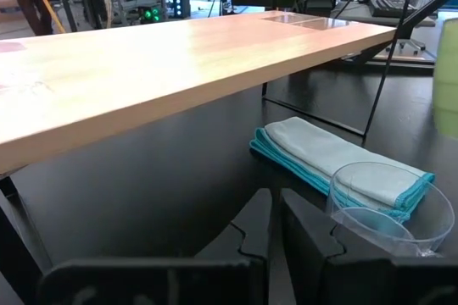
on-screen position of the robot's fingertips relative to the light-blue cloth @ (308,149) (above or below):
below
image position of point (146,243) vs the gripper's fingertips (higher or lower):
lower
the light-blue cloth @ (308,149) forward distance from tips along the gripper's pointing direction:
23 cm
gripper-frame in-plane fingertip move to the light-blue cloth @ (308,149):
6 cm to the right / 5 cm down
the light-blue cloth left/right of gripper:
right
